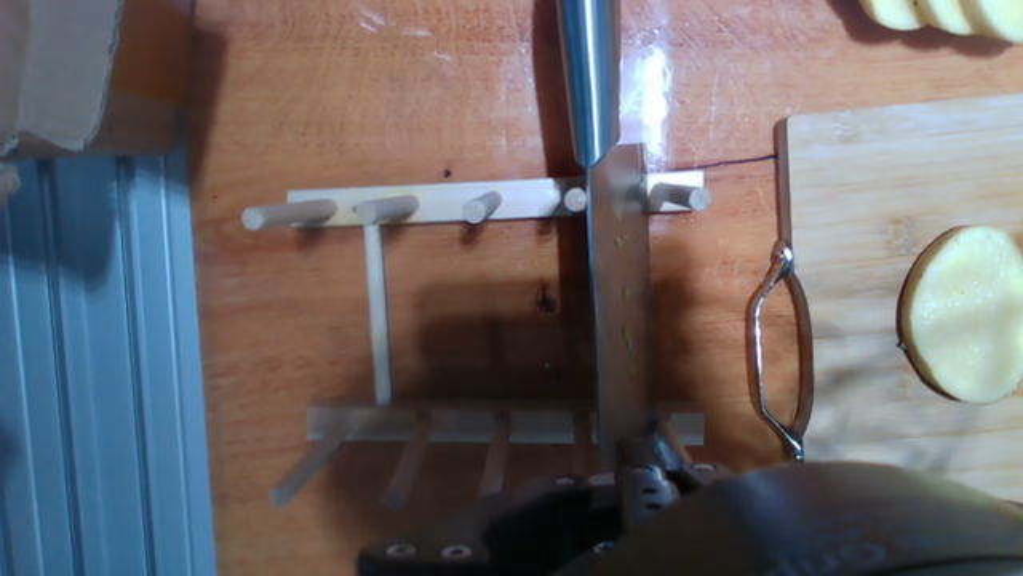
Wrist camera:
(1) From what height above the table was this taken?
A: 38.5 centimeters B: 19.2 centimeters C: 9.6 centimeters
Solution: A
